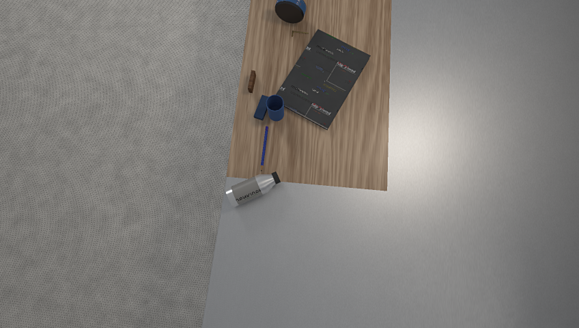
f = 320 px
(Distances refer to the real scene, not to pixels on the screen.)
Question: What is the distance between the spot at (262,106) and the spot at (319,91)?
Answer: ~161 millimeters

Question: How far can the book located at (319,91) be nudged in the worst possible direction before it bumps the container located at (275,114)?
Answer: ~7 millimeters

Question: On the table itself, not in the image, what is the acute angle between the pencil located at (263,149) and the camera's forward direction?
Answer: ~9°

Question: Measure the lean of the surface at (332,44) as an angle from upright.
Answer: ~90°

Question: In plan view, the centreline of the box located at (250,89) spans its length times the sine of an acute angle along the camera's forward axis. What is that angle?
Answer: ~80°

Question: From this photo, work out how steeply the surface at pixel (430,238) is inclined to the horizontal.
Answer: ~0°

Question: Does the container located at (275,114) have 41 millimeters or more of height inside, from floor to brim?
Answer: yep

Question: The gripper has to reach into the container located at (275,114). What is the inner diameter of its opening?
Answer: ~42 millimeters

